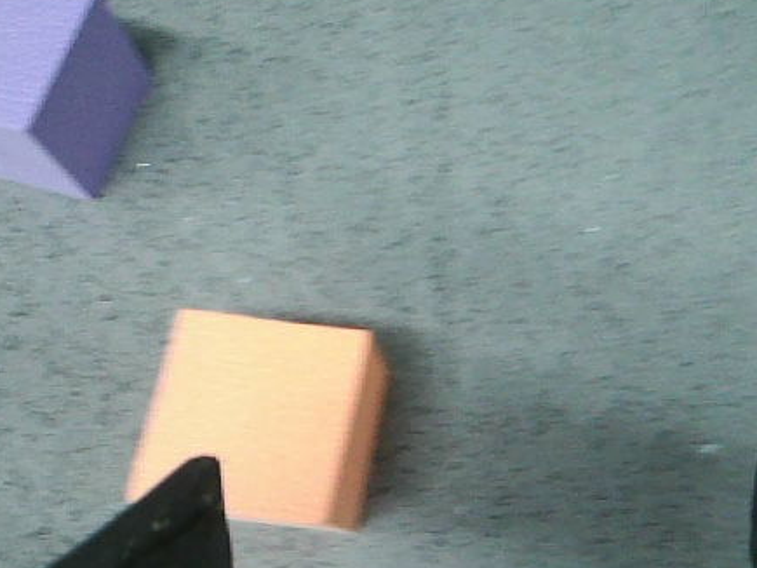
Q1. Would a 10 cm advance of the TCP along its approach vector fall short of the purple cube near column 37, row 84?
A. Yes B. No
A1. A

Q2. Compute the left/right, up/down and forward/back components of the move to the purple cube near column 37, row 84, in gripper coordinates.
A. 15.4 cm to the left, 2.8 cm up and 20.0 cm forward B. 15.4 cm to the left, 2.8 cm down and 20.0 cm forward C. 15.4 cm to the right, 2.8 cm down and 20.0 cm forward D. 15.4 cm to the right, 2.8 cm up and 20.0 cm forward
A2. A

